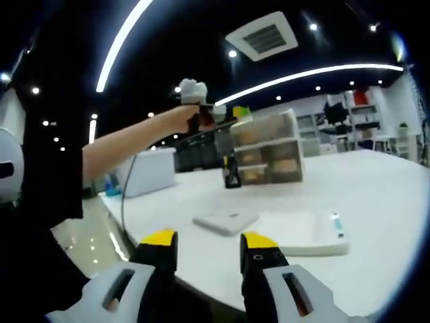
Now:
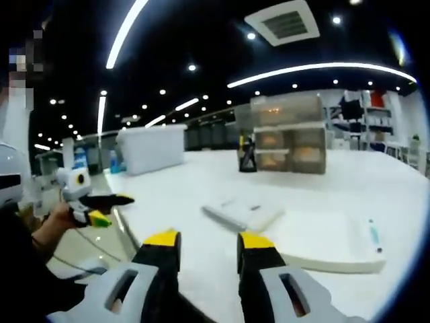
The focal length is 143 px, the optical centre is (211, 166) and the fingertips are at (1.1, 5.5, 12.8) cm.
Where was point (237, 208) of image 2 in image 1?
[222, 216]
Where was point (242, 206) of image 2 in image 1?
[226, 215]
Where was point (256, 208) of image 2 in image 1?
[235, 216]
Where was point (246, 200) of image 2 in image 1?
[231, 211]
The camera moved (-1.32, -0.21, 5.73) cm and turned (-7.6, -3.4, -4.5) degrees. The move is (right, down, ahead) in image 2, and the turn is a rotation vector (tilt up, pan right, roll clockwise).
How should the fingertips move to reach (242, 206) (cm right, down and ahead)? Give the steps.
Same point in image 1: (226, 215)
Lens distortion: too large to triangulate
Depth: about 22.3 cm
Right of the camera: about 5.1 cm
Down from the camera: about 6.5 cm
From the fingertips = (right, down, depth) - fingertips = (5.1, 6.5, 22.3) - (1.1, 5.5, 12.8) = (4.0, 1.0, 9.5) cm
Between the fingers? no
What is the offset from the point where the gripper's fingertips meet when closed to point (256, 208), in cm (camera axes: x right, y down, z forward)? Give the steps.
Same point in image 1: (235, 216)
Lens distortion: too large to triangulate
Depth: about 20.7 cm
Right of the camera: about 7.1 cm
Down from the camera: about 6.6 cm
From the fingertips = (right, down, depth) - fingertips = (7.1, 6.6, 20.7) - (1.1, 5.5, 12.8) = (6.0, 1.1, 7.9) cm
Between the fingers? no
